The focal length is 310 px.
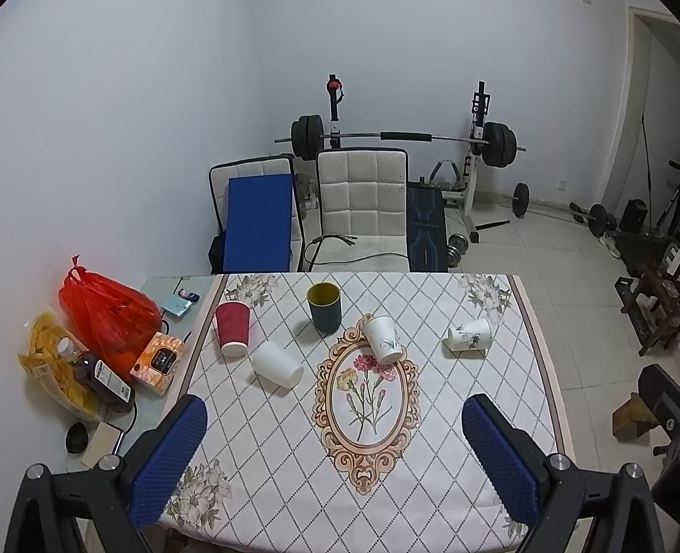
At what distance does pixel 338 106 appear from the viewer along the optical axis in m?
2.118

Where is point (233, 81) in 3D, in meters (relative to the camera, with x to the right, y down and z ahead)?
(-0.616, -1.169, 1.495)

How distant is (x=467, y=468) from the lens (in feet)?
1.566

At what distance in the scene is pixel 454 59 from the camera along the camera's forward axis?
1.769 m

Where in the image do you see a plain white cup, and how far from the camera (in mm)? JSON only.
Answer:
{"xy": [277, 364], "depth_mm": 614}

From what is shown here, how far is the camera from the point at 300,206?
7.800 feet

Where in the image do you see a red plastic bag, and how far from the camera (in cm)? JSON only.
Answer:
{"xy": [107, 310], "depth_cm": 61.1}

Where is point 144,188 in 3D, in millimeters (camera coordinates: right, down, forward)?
(-691, -330, 912)

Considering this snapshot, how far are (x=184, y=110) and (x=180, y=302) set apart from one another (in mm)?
868

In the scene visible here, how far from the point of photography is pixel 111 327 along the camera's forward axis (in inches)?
24.13

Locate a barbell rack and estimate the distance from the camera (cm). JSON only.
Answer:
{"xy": [407, 137], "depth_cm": 194.2}

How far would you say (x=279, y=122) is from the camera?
7.298 ft

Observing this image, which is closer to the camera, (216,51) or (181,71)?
(181,71)

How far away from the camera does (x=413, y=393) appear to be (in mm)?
609

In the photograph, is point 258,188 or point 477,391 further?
point 258,188

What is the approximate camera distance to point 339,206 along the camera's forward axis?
146.9 centimetres

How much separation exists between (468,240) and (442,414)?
6.162ft

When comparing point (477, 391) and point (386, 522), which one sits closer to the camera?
point (386, 522)

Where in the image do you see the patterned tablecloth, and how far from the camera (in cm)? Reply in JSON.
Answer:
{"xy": [281, 441], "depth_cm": 55.1}

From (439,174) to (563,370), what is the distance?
70.11 inches

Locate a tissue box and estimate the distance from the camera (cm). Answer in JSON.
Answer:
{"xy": [158, 363], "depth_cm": 63.7}

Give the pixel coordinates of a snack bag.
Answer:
(54, 371)

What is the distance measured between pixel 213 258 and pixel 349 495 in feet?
4.108
